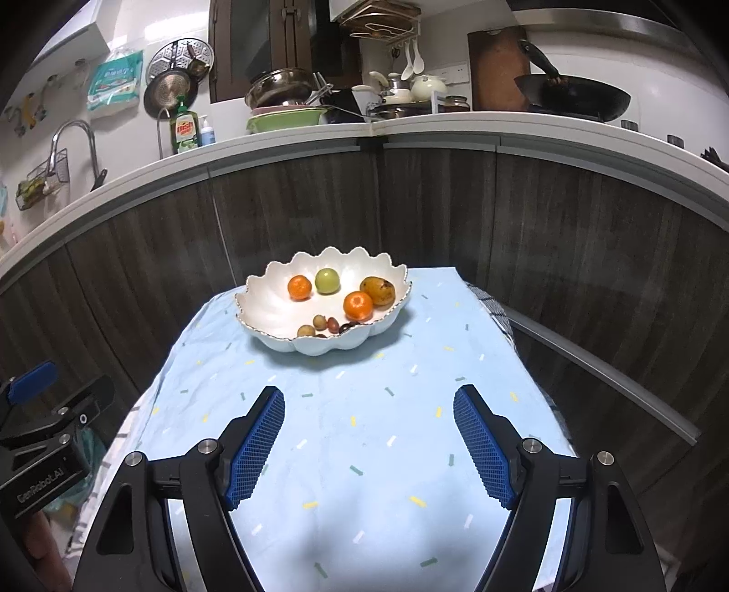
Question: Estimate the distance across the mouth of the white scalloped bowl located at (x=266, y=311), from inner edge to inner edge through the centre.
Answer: Roughly 10.4 in.

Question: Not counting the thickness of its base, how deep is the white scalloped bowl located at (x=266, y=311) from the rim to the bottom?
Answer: Roughly 2.3 in.

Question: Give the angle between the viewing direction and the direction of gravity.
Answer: Roughly 60°.

